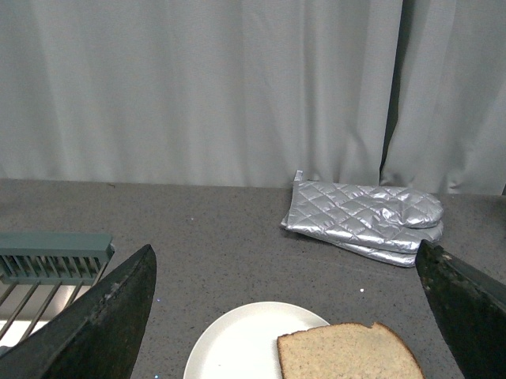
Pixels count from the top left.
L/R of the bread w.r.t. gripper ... right
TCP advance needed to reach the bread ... 0.123 meters
